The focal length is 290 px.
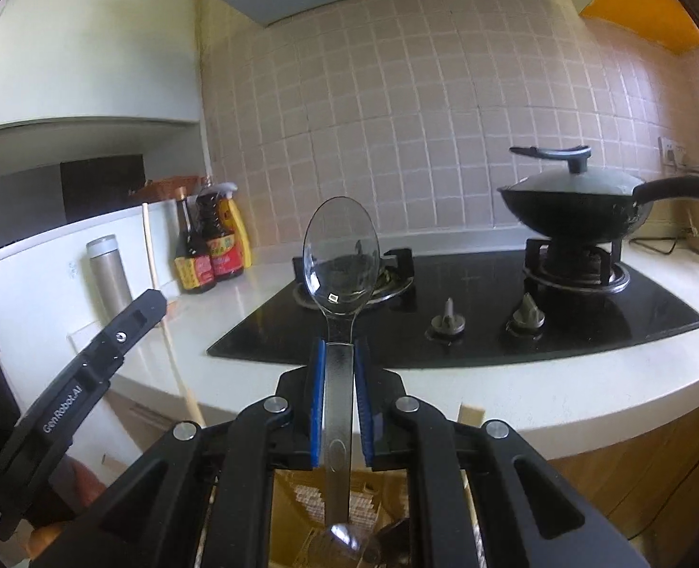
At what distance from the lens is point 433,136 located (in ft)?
2.085

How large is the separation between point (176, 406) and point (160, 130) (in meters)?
0.825

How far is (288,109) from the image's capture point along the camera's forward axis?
695 mm

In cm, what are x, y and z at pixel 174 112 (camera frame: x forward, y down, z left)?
(63.1, -50.0, 50.7)

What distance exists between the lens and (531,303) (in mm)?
284

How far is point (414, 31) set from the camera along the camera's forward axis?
53.3 centimetres

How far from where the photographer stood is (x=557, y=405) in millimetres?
184

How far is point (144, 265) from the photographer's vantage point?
581mm

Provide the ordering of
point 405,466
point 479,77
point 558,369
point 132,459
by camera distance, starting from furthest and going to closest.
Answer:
point 479,77 > point 132,459 > point 558,369 > point 405,466

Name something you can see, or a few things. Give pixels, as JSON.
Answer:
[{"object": "stove", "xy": [460, 311]}]

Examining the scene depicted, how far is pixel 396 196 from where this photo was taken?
71.4 centimetres

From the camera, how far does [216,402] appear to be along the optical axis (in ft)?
0.871

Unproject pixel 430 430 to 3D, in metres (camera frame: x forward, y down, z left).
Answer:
(0.068, 0.038, -0.021)

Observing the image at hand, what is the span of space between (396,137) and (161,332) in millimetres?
681

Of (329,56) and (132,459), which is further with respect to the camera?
(329,56)

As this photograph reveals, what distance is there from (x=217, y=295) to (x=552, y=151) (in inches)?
28.05

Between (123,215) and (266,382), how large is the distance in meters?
0.553

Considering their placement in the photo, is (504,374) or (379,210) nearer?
(504,374)
